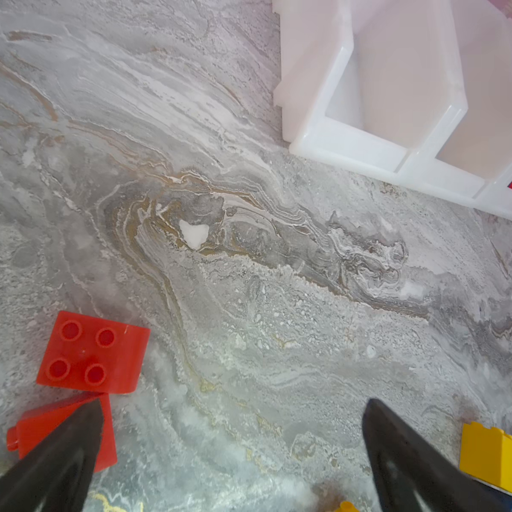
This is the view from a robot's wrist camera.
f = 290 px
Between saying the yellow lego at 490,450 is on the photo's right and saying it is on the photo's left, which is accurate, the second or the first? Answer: The first
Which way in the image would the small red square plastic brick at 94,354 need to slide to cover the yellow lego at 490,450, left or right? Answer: Right
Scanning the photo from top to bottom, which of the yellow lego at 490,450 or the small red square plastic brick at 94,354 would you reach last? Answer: The yellow lego
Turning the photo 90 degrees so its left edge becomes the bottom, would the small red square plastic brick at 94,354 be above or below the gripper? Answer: Below
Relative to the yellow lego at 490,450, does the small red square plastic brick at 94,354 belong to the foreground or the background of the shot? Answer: The foreground
